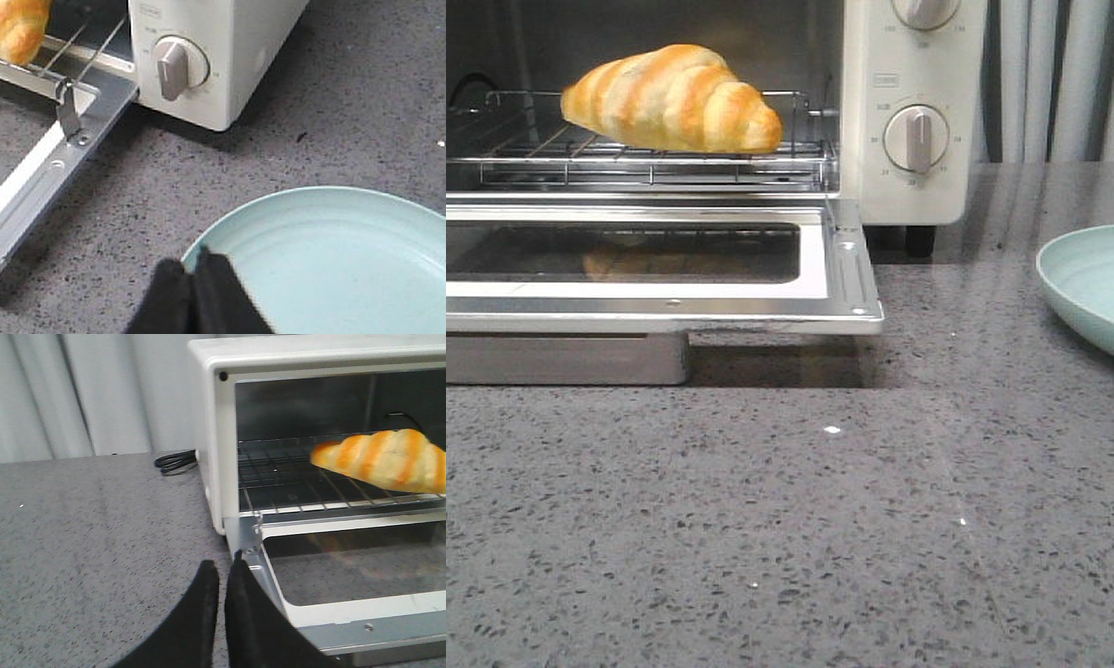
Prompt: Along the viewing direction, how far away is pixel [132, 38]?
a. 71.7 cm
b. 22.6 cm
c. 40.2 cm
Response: c.

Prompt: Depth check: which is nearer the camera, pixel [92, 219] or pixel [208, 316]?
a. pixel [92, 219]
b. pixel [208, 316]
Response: b.

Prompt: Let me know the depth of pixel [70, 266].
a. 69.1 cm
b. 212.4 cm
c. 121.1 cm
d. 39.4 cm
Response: d.

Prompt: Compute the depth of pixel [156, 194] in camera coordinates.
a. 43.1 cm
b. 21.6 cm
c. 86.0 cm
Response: a.

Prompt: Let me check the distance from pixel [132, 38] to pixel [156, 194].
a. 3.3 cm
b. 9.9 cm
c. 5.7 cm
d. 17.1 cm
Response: b.

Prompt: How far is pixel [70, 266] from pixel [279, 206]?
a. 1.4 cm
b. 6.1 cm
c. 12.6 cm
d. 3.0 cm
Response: c.

